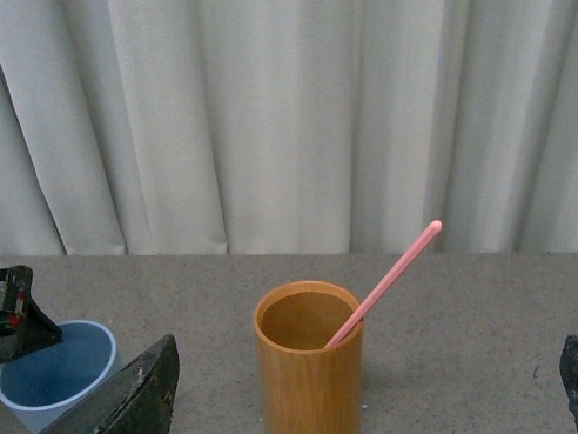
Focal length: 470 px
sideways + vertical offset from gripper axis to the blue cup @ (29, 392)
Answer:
left: 9.4 in, then down: 8.5 in
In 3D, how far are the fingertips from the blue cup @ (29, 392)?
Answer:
about 14.5 in
